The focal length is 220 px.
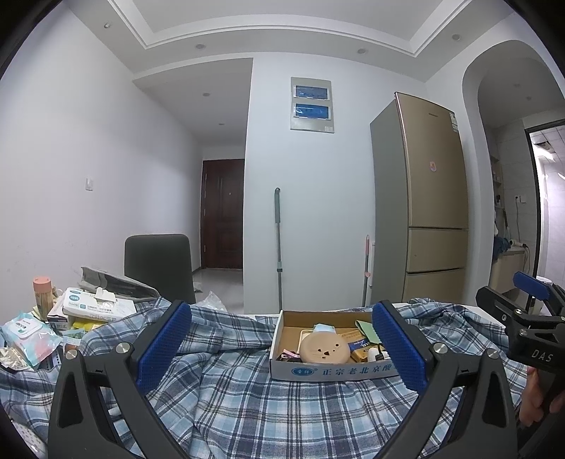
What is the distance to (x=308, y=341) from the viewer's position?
12.41 inches

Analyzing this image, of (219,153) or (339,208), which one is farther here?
(219,153)

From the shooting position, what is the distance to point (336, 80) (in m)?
1.400

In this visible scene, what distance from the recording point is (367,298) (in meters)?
1.519

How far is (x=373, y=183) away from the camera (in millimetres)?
1464

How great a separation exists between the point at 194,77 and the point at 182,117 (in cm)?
110.0

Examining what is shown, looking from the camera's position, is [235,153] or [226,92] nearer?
[226,92]

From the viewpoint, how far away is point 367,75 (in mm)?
1402

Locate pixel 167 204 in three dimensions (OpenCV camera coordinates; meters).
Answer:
(-1.575, -0.463, 2.650)

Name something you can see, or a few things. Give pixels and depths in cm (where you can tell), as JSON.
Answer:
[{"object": "dark chair", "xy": [159, 265], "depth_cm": 91.4}, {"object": "shallow cardboard box", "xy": [328, 371], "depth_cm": 25.9}, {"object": "gold fridge", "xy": [424, 205], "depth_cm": 98.8}, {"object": "pink-capped jar", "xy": [42, 293]}, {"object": "blue plaid shirt", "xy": [247, 395], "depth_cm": 23.1}]

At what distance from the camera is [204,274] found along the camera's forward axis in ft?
12.051

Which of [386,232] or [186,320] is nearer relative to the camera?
[186,320]

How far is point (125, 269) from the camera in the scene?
2.767ft

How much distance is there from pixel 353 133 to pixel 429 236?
932mm

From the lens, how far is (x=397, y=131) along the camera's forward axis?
1.026 m

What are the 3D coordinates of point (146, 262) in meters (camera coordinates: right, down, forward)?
(-0.640, 0.115, 0.870)

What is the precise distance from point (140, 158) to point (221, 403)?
2.477 metres

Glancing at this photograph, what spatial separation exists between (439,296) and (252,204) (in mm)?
1363
